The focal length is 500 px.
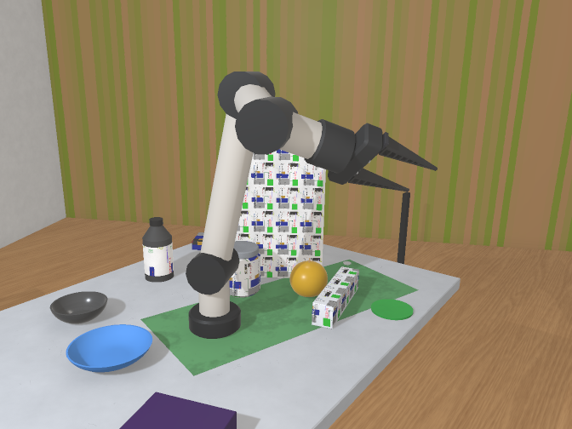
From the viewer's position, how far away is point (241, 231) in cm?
113.3

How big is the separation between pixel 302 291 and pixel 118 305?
0.377m

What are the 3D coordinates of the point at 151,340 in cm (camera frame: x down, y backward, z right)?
(21.2, -84.0, -22.6)

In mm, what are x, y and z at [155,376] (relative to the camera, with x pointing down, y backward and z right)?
(256, -791, -206)

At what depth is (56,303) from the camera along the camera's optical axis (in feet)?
3.180

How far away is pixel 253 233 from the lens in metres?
1.134

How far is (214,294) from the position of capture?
35.22 inches

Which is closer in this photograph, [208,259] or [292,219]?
[208,259]

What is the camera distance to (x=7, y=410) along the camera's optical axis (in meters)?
0.713

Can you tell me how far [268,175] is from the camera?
1095mm

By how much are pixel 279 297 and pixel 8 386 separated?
1.676 ft

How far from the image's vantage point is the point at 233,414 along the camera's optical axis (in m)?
0.653

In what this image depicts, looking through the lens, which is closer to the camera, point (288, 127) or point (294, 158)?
point (288, 127)

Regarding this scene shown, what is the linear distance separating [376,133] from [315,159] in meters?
0.095

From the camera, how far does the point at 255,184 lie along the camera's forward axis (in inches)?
43.35

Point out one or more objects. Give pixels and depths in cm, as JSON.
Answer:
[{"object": "coaster", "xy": [391, 309], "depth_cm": 100.8}, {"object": "bottle", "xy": [157, 252], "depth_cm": 111.5}, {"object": "bowl", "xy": [109, 347], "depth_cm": 86.4}]

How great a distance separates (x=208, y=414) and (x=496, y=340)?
202.0cm

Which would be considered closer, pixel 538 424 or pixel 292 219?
pixel 292 219
